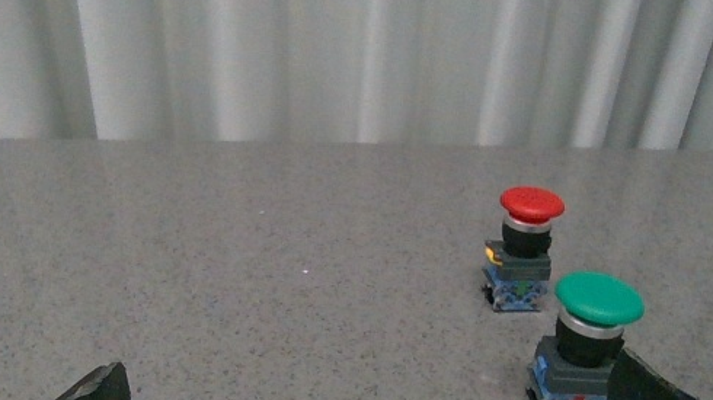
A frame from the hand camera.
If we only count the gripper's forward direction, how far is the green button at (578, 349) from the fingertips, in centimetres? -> 13.1 centimetres
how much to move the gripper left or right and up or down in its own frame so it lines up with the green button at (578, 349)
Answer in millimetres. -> right by 117 millimetres; down by 105 millimetres
